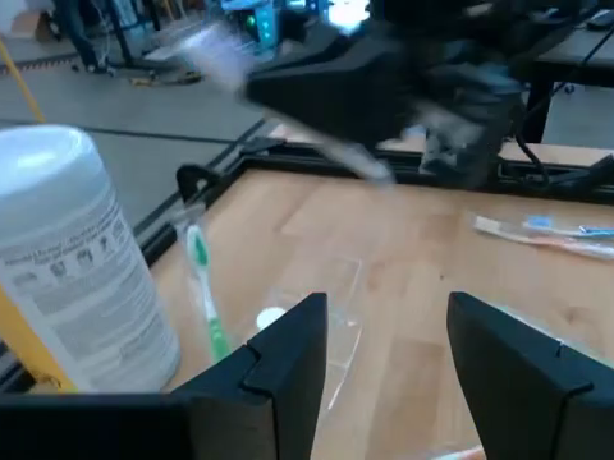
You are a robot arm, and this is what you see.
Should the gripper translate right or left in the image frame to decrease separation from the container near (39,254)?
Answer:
left
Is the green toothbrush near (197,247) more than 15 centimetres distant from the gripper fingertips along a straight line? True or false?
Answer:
true
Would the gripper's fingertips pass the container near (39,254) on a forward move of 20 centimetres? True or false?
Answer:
true
